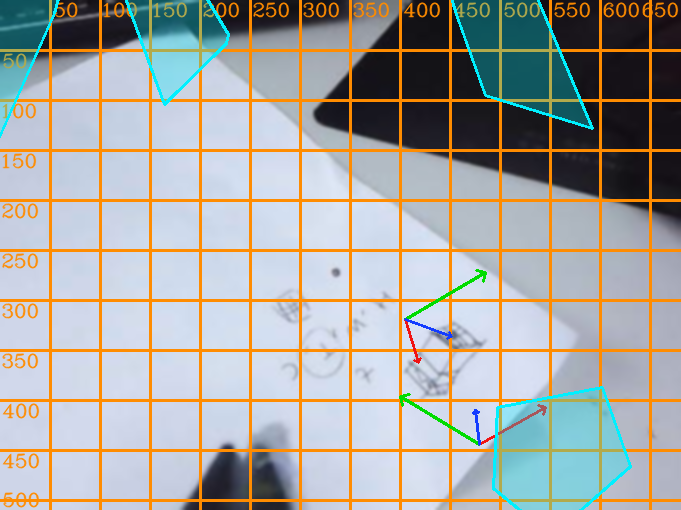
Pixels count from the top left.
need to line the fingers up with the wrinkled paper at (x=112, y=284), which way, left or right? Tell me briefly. My answer: left.
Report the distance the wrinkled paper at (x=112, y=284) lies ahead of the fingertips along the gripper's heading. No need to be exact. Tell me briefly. 0.15m more.
